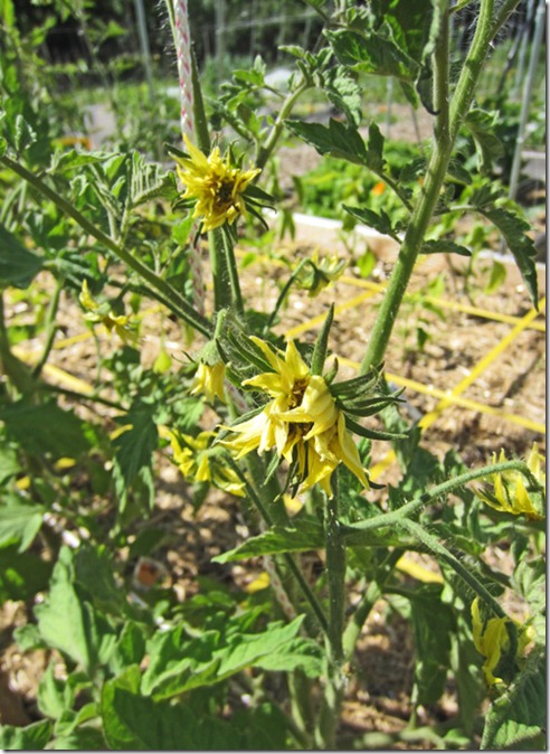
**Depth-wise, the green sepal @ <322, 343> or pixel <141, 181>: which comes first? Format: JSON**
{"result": "green sepal @ <322, 343>"}

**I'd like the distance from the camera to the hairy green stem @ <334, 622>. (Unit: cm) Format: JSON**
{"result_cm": 39.7}

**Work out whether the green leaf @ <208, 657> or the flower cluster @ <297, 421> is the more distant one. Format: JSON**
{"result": "green leaf"}

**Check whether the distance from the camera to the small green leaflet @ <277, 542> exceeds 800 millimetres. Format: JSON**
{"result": false}

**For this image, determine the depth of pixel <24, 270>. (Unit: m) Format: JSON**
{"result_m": 0.413}

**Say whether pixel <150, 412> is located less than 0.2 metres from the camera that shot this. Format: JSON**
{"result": false}

